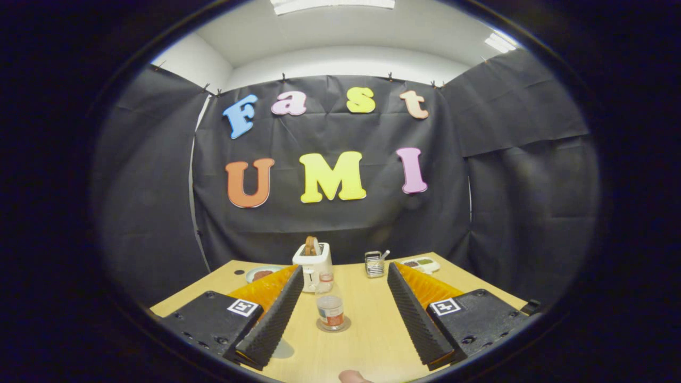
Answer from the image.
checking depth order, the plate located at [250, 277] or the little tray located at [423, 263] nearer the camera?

the plate

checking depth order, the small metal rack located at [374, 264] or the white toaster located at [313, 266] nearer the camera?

the white toaster

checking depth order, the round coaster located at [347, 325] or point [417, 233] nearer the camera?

the round coaster located at [347, 325]

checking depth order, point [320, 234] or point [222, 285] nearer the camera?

point [222, 285]

